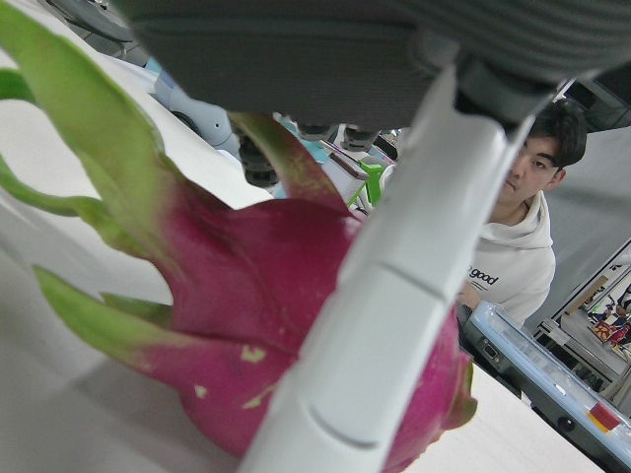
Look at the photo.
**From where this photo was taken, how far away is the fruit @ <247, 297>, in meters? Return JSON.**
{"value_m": 0.131}

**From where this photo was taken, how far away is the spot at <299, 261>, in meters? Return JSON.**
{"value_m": 0.135}

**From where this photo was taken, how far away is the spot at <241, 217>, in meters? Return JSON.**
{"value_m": 0.152}

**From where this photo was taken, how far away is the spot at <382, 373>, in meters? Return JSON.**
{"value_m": 0.064}

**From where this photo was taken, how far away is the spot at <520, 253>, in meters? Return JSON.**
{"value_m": 1.161}

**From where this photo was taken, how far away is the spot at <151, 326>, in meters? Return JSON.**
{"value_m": 0.122}

